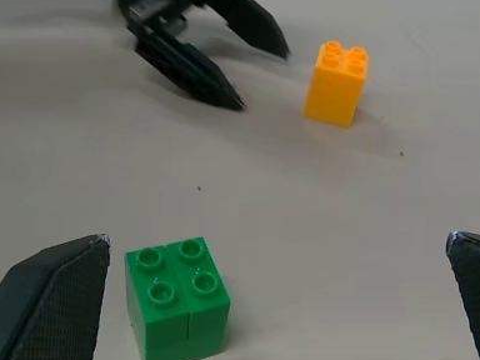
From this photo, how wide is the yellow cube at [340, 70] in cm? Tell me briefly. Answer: 2.9 cm, roughly.
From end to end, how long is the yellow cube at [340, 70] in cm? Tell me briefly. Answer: close to 4.4 cm
